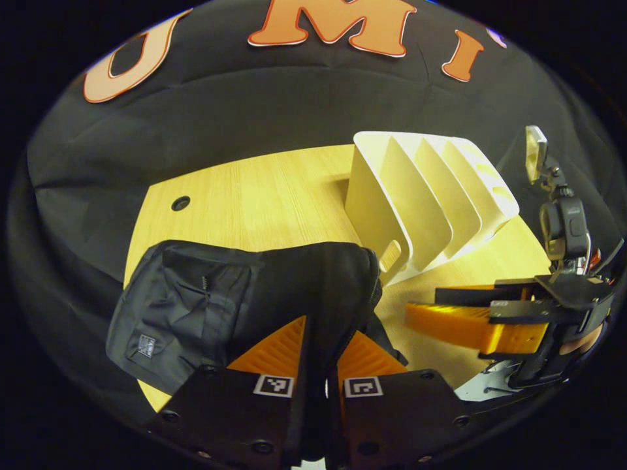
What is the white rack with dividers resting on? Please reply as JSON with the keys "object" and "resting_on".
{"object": "white rack", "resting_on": "wooden table"}

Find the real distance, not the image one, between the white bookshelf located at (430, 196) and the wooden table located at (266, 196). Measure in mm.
370

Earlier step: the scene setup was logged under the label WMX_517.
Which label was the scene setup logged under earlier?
WMX_517

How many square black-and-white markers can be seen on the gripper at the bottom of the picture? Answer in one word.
Two

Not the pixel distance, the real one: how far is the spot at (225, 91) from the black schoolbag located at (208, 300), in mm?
497

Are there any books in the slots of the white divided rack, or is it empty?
It's empty

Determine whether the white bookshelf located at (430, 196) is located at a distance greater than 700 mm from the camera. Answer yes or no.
No

